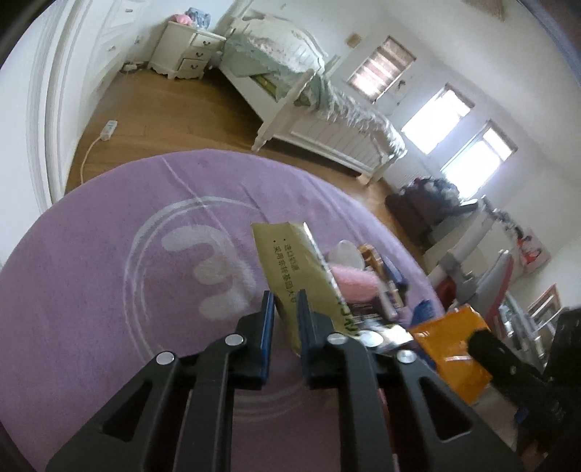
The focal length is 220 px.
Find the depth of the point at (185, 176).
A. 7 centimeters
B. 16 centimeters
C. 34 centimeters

B

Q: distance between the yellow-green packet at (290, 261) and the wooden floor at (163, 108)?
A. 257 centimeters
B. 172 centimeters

B

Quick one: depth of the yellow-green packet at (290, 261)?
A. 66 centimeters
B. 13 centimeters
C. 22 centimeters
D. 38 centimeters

B

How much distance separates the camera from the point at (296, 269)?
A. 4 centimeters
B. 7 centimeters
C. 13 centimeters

C

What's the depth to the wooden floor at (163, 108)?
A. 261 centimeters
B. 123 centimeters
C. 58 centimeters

B

